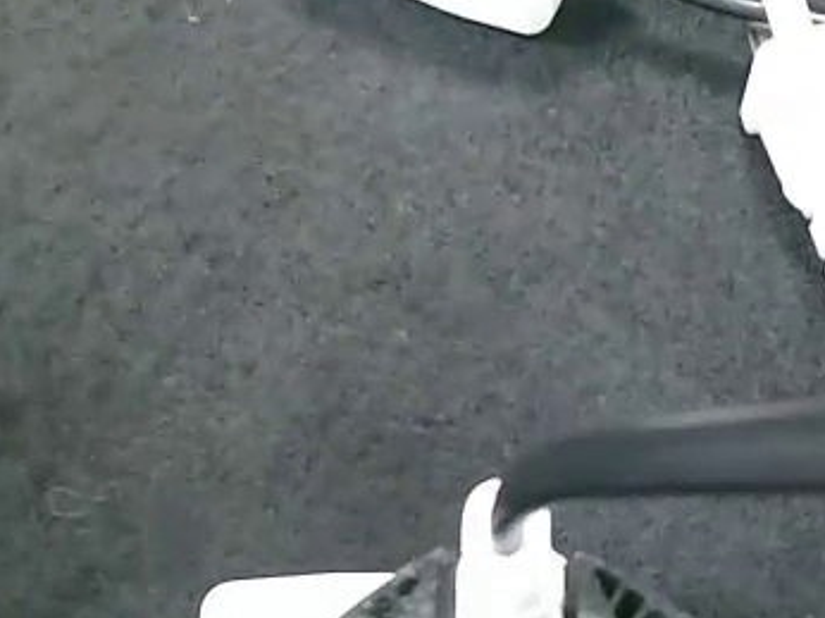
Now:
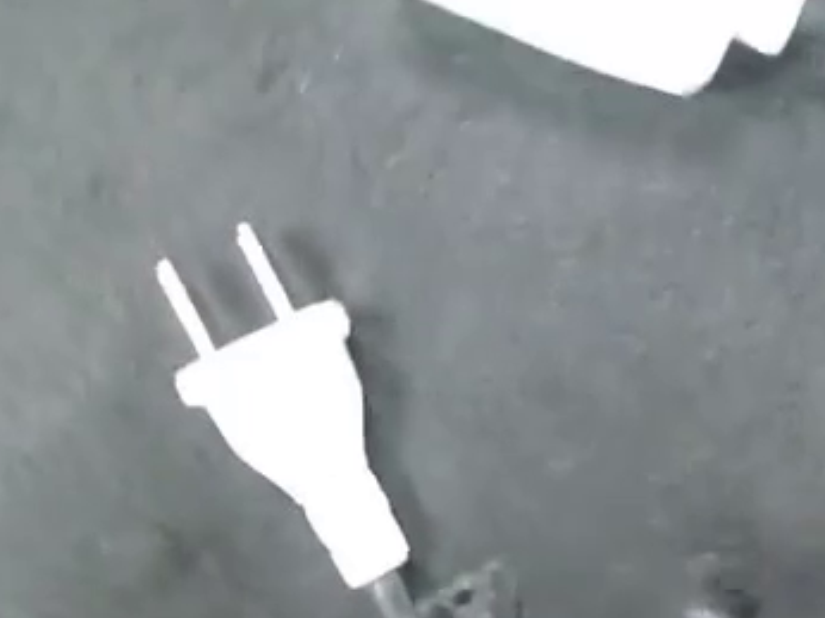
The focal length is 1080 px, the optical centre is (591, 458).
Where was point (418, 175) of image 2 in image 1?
[284, 93]
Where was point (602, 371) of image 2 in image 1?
[443, 259]
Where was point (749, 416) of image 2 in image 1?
[580, 302]
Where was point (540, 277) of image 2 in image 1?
[389, 179]
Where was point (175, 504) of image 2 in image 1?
[7, 373]
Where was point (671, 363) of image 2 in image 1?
[508, 255]
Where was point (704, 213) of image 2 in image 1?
[539, 132]
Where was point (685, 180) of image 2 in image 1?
[522, 106]
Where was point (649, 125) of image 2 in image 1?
[492, 63]
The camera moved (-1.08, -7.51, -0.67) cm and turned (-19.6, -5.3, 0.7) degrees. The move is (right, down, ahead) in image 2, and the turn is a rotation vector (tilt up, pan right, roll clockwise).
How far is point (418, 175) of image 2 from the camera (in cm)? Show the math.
Same point in image 1: (284, 93)
Lens distortion: small
With the camera's turn undone = (284, 93) rotated by (19.6, 5.3, -0.7) degrees = (332, -373)
Parallax in y = -373 - 175 = -548 px
Pixels from centre = -373 - 458 = -831 px
Depth = (focal length * move down - pixels from centre * move ahead) / parallax = (1080 * (-7.51) - (-831) * (-0.67)) / (-548) = (-8110.8 - 556.77) / (-548) = -8667.57 / (-548) = 15.8 cm
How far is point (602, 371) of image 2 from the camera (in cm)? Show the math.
Same point in image 1: (443, 259)
Lens distortion: small
With the camera's turn undone = (443, 259) rotated by (19.6, 5.3, -0.7) degrees = (527, -161)
Parallax in y = -161 - 371 = -532 px
Pixels from centre = -161 - 458 = -619 px
Depth = (focal length * move down - pixels from centre * move ahead) / parallax = (1080 * (-7.51) - (-619) * (-0.67)) / (-532) = (-8110.8 - 414.73) / (-532) = -8525.53 / (-532) = 16.0 cm
